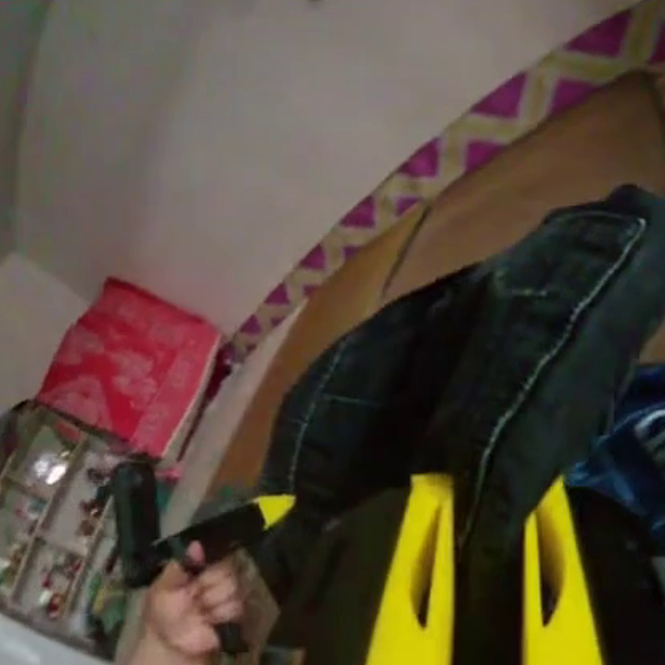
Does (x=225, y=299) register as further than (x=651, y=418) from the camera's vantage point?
Yes

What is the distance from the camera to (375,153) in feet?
7.54

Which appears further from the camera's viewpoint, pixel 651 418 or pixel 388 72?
pixel 388 72

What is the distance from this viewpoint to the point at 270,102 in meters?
2.31

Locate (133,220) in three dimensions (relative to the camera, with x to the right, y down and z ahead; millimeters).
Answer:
(-1459, -852, 3276)

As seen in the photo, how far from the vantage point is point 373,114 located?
2157mm

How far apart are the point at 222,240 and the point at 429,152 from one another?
1533 millimetres

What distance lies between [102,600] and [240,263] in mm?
2635

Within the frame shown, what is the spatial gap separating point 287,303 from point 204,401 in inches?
42.39

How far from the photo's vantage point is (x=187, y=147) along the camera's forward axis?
2.69 m

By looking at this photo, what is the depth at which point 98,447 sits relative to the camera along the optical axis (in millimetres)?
3520

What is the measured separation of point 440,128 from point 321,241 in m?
1.01

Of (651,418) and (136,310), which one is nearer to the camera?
(651,418)

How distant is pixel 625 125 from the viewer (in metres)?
1.10

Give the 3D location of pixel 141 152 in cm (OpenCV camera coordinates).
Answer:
(-124.8, -116.8, 281.1)

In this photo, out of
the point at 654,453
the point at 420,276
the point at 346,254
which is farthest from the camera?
the point at 346,254

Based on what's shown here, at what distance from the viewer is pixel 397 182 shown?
2325 mm

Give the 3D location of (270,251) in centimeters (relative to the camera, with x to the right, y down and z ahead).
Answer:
(-41.1, -52.7, 303.9)

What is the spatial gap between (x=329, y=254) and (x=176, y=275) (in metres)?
1.36

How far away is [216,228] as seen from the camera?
307.8 centimetres

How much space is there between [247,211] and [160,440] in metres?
1.75

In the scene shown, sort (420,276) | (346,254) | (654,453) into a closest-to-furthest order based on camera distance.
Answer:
1. (654,453)
2. (420,276)
3. (346,254)

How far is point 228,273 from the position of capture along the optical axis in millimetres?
3340
